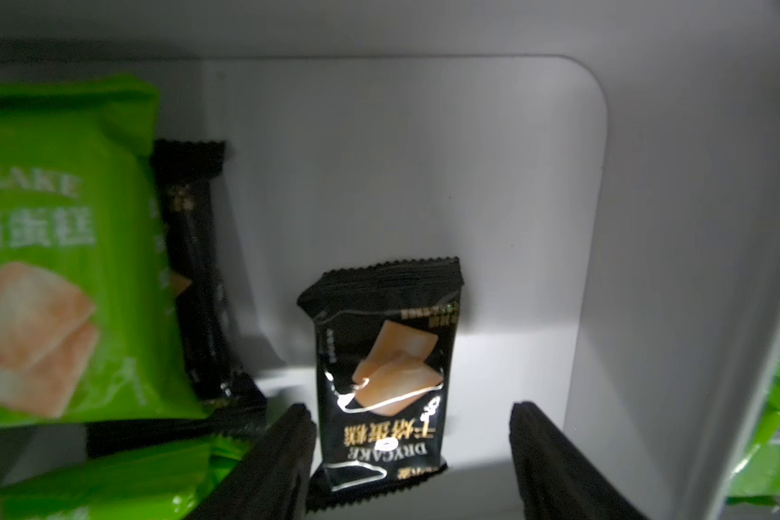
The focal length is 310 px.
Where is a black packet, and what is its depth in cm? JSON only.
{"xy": [381, 310], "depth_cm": 9.4}
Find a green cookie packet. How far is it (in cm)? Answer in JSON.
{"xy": [135, 491], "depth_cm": 8.1}
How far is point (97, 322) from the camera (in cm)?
6.4
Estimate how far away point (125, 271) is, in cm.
6.3
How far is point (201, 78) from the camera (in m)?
0.078
